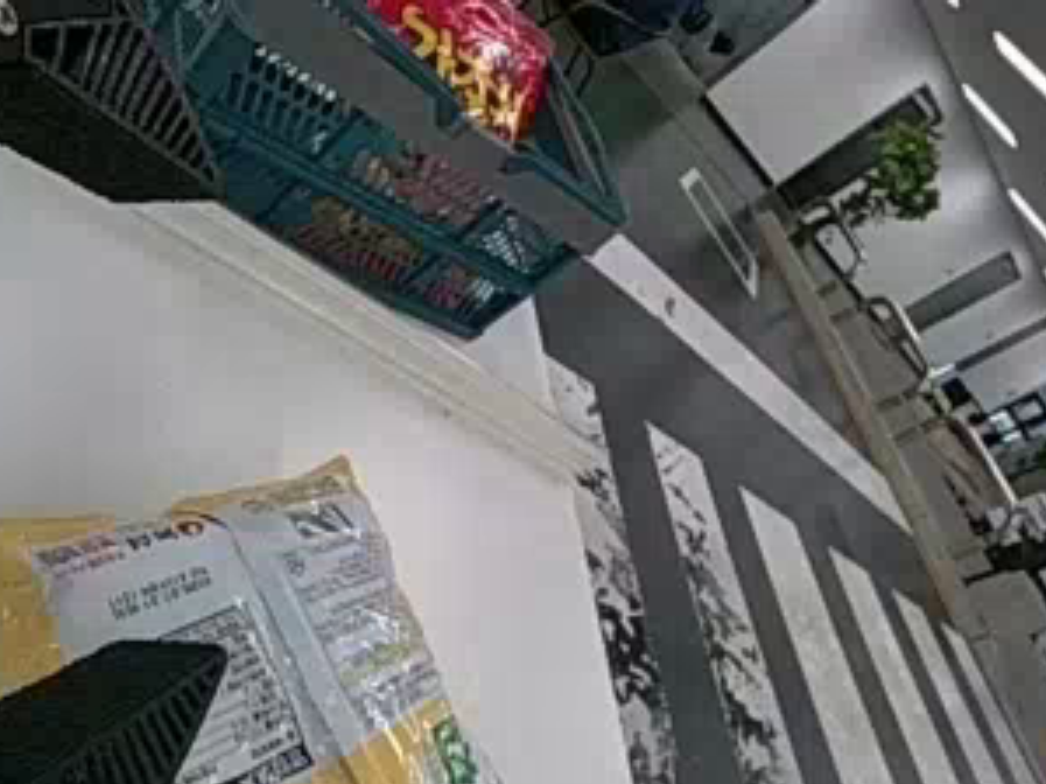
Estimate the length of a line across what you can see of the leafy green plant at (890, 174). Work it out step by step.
True size ≈ 98.6 cm
Endpoints: (890, 124), (890, 215)
Apparent size = 215 - 124 = 91 px
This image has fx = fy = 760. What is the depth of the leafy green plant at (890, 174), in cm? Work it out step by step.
Distance = focal length * true size / apparent size = 760 * 98.6 / 91 = 823.5 cm
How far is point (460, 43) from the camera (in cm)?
53.4
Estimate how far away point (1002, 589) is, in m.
5.632
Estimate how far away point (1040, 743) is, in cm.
548.2
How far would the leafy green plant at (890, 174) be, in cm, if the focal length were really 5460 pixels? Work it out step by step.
Distance = focal length * true size / apparent size = 5460 * 98.6 / 91 = 5916.0 cm
